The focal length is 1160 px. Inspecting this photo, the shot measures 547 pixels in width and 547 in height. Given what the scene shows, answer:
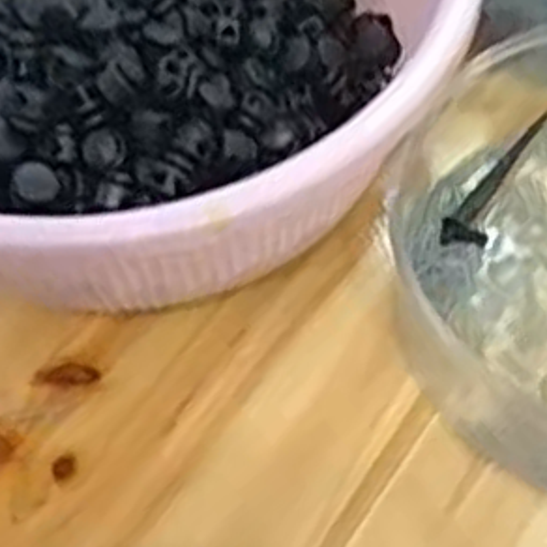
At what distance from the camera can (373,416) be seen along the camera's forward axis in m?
0.442

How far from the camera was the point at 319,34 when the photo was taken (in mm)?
513

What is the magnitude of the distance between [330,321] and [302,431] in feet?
0.171

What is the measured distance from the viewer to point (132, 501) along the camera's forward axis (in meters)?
0.428

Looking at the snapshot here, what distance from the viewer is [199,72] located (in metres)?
0.457

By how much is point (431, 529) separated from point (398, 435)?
0.041 meters

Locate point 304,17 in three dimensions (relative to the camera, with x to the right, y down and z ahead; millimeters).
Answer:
(14, -110, 518)

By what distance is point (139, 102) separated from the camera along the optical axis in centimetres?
44.3

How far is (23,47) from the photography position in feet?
1.529

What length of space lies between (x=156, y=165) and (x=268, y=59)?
0.079 metres

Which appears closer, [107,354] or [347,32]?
[107,354]

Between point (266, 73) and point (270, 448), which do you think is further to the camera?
point (266, 73)

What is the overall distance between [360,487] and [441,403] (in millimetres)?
47

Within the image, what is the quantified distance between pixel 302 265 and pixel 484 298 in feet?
0.258

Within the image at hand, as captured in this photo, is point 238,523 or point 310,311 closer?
point 238,523

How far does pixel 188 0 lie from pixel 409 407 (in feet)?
0.625

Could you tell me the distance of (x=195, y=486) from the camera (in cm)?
42.8

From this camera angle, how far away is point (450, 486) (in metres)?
0.423

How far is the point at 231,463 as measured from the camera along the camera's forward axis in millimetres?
432

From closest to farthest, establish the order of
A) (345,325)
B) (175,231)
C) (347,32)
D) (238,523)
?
(175,231)
(238,523)
(345,325)
(347,32)

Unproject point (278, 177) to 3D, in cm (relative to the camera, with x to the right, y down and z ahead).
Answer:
(0.2, -3.1, 37.9)

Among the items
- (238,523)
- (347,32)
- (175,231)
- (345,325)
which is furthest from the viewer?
(347,32)

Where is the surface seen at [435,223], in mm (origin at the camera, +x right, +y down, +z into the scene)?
(67, -21, 481)
